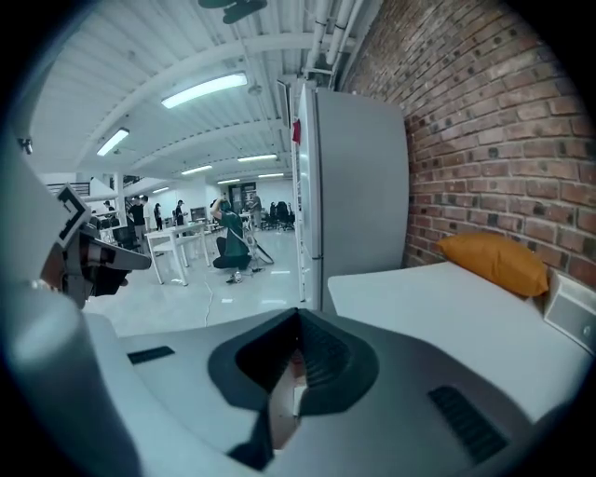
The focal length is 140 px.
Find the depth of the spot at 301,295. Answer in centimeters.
134 centimeters
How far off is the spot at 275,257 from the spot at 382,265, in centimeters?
209 centimeters
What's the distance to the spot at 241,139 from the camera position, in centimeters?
301 centimeters
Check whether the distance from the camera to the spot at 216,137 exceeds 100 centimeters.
yes
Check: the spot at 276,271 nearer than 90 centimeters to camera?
no
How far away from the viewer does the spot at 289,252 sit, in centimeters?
284 centimeters
